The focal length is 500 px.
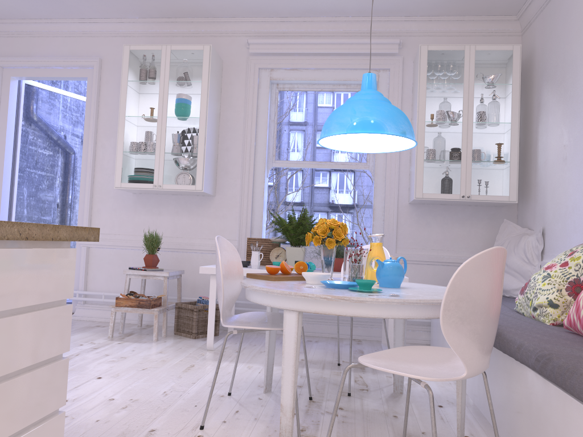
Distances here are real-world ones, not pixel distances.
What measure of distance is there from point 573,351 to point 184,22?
14.3 ft

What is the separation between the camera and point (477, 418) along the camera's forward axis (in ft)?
8.20

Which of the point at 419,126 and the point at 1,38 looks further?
the point at 1,38

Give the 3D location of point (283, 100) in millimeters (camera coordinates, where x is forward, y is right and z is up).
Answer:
(4911, -80, 1144)

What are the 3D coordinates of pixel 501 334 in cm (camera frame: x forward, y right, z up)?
(221, 92, -51)

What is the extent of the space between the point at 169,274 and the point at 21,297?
2.98 m

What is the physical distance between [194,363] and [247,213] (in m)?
1.73

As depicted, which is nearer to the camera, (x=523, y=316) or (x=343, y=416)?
(x=343, y=416)

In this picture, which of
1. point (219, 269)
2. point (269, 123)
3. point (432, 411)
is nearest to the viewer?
point (432, 411)

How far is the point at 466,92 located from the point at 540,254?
1.43 metres

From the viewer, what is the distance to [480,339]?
154cm

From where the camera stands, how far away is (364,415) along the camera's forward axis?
2463mm

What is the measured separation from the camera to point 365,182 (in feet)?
26.1

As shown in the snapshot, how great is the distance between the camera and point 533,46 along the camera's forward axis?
422cm

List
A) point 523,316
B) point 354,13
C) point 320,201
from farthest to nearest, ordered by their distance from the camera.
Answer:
point 320,201 > point 354,13 > point 523,316

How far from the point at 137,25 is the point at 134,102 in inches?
37.9

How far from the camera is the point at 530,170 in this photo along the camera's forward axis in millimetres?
4164

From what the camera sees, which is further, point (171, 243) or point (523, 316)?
point (171, 243)

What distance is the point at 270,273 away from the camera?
8.65 ft

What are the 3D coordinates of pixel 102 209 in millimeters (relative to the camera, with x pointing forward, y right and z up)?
(4909, -1835, 91)

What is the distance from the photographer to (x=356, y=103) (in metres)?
2.73

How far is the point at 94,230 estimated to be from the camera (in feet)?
5.24

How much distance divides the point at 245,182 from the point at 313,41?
1.44 meters
